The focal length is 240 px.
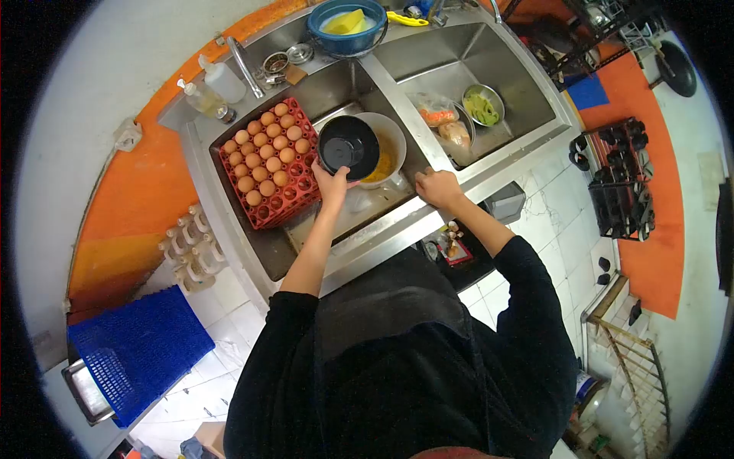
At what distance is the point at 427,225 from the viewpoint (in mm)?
547

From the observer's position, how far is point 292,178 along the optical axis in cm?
58.5

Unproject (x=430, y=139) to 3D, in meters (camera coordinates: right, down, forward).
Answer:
(0.138, -0.244, 0.545)

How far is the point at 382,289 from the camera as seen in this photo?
453 millimetres

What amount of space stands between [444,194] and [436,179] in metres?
0.037

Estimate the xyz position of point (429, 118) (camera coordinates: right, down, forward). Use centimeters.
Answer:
(17.2, -38.0, 68.0)

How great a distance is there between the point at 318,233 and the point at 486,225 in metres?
0.323

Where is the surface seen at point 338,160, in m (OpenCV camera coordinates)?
(-0.086, -0.176, 0.520)

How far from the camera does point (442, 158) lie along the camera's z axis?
0.550 m

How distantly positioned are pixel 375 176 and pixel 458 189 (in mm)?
393

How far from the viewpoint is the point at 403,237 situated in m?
0.546

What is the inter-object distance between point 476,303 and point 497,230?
3.929 feet

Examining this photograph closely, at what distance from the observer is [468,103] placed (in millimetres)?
799

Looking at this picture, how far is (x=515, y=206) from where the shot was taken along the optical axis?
1.283m

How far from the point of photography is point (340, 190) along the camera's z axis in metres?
0.453

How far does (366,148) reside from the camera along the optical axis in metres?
0.519
